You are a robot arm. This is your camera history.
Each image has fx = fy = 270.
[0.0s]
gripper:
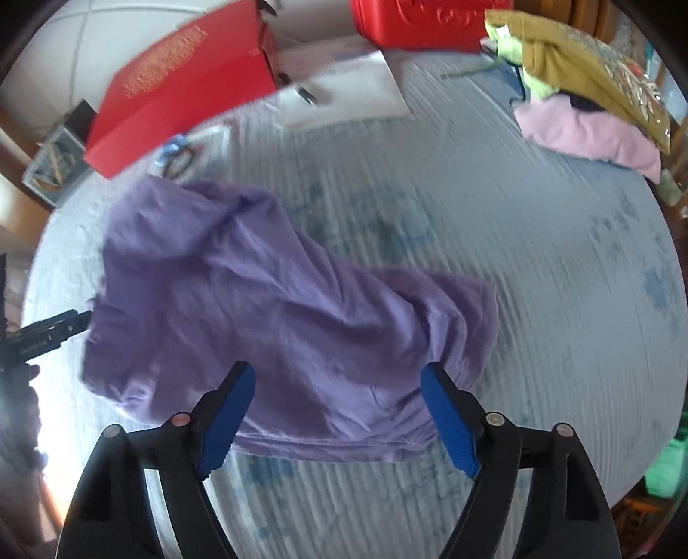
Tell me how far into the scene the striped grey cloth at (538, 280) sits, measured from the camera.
16.3 cm
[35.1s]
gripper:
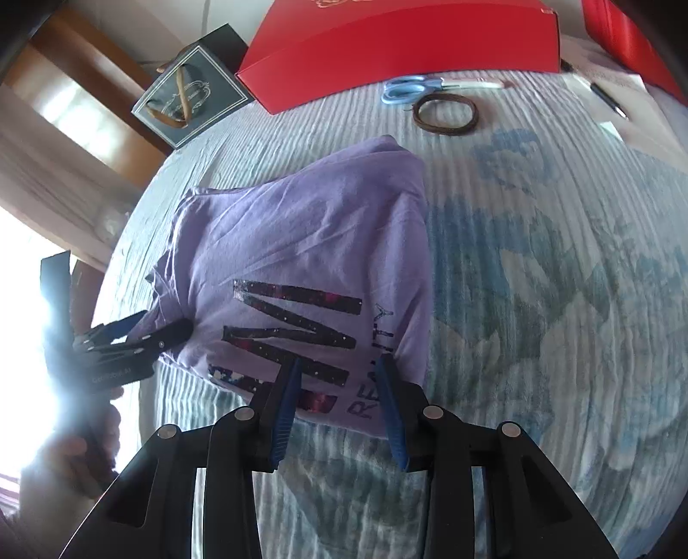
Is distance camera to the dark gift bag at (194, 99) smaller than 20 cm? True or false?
false
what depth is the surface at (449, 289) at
13.0 cm
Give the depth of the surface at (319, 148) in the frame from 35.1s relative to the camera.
21.5 cm
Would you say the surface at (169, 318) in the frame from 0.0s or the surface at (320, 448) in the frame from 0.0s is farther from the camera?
the surface at (169, 318) in the frame from 0.0s
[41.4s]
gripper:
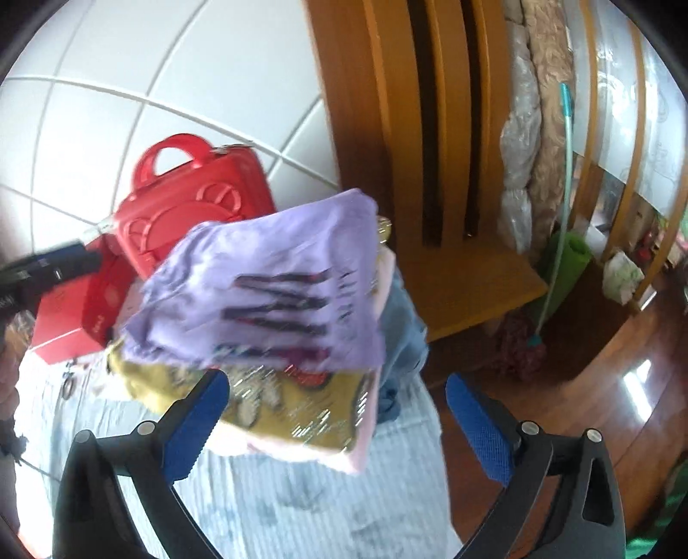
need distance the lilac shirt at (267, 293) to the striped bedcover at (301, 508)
23.1 cm
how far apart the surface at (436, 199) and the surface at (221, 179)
47.4 cm
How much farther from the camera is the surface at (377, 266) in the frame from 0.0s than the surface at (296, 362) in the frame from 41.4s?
4.1 cm
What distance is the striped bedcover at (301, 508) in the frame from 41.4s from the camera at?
21.0 cm
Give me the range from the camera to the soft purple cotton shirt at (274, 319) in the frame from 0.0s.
16.9 cm
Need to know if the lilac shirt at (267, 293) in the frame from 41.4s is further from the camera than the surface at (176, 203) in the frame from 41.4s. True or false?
false
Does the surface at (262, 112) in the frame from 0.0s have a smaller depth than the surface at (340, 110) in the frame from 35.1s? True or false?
false
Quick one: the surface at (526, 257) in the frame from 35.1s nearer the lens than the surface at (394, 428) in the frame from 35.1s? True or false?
false
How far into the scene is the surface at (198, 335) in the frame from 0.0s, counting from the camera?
17.3 cm
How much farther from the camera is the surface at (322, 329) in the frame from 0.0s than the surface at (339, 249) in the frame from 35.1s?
2.8 cm
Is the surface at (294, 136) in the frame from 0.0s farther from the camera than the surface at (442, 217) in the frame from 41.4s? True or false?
false
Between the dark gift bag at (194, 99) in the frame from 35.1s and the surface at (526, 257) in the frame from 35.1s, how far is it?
56.9 cm
